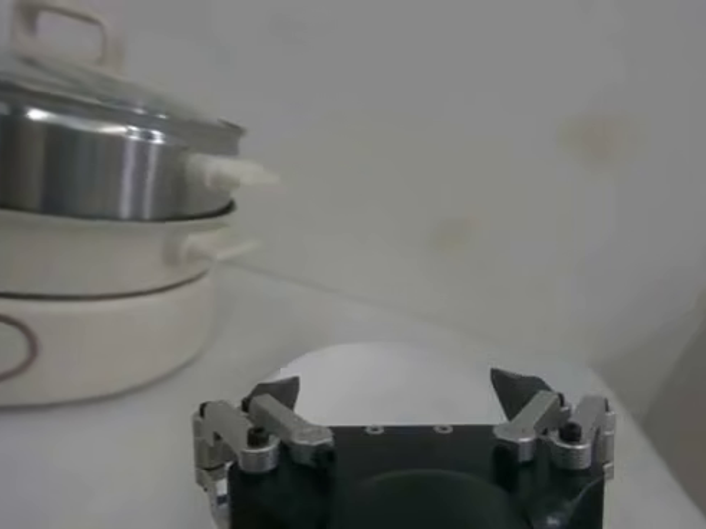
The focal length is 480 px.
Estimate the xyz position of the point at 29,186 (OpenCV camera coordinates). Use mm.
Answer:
(-194, -47, 292)

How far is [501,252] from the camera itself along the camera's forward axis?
0.690 meters

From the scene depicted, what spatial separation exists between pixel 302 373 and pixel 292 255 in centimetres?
31.9

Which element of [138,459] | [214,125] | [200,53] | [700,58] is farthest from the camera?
[200,53]

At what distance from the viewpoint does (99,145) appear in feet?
1.004

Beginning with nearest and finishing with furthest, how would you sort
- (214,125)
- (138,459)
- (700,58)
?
(138,459), (214,125), (700,58)

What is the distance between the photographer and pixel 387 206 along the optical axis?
701 millimetres

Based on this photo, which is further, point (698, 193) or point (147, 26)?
point (147, 26)

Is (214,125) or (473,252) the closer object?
(214,125)

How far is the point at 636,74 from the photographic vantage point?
2.011 feet

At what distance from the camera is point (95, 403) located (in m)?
0.375

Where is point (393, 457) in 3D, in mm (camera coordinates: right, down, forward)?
(13, 60, 145)

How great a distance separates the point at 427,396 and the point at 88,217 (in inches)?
13.63

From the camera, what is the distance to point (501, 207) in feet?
2.218

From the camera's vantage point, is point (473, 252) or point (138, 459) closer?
point (138, 459)

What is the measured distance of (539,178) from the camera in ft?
2.164

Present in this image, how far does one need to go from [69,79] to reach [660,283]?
0.739 metres

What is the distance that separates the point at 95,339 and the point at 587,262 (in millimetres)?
623

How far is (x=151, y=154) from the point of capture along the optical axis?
33.2 centimetres

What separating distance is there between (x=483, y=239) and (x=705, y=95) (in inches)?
13.56

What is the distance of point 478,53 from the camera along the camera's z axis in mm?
639

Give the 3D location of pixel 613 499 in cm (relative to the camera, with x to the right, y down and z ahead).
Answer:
(22.5, 20.3, 39.2)

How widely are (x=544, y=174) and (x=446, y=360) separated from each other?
0.304 meters
